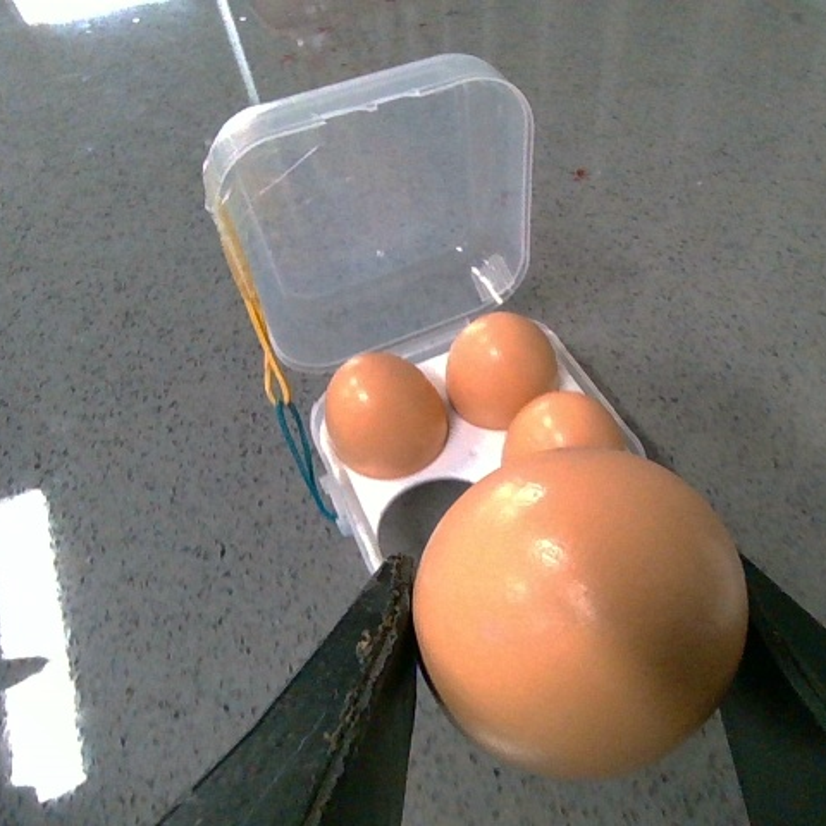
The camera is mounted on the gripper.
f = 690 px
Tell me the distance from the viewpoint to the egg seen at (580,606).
Roughly 7.3 centimeters.
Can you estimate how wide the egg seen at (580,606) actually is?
Roughly 3.9 centimeters.
